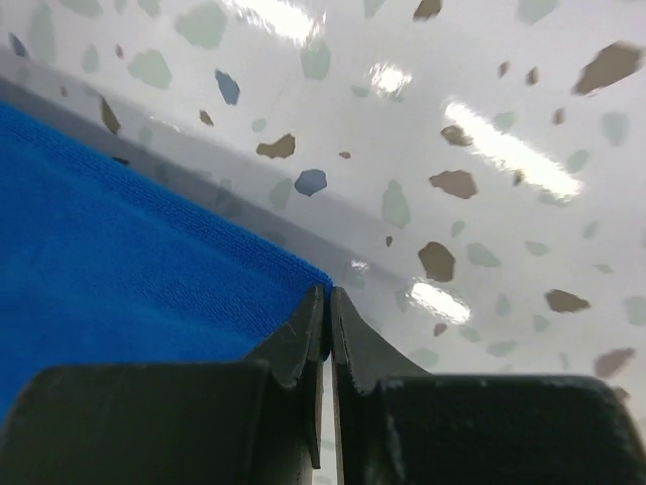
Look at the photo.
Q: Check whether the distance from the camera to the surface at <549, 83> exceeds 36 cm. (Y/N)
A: N
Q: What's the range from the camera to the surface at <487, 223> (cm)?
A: approx. 18.0 cm
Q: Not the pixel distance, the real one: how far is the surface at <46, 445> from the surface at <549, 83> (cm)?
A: approx. 18.7 cm
